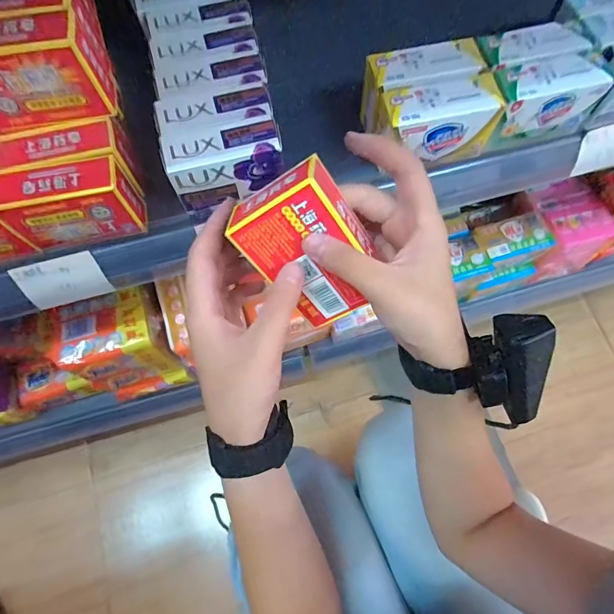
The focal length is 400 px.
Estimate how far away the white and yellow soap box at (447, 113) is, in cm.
34.5
